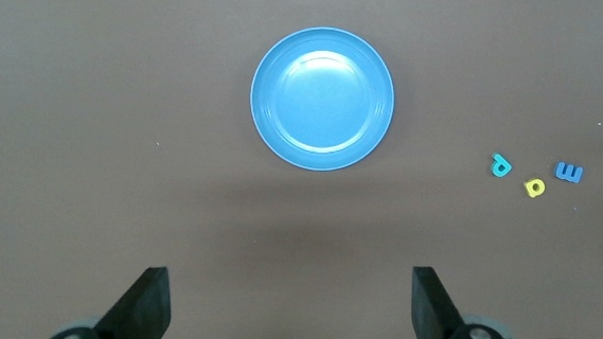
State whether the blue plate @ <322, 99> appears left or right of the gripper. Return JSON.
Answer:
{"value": "right"}
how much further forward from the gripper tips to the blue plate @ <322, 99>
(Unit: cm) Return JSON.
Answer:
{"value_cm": 42.4}
